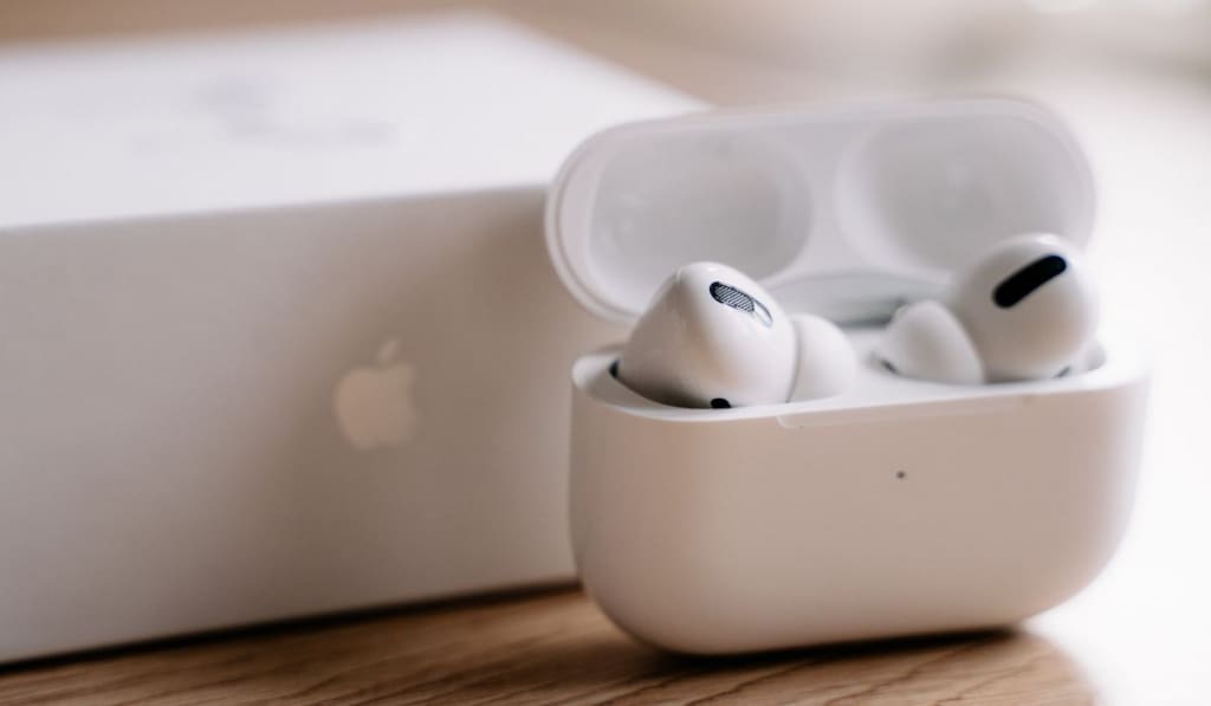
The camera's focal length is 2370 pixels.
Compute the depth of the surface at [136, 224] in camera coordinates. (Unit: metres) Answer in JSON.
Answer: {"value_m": 0.25}
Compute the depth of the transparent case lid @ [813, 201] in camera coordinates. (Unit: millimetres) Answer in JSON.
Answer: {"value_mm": 268}
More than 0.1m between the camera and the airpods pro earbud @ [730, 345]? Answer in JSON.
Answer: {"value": true}
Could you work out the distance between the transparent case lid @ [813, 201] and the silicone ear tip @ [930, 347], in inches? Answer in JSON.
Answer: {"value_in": 1}
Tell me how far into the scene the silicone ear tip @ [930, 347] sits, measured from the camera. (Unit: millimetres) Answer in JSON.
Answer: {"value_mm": 250}
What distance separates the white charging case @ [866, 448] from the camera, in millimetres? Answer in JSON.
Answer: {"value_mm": 241}
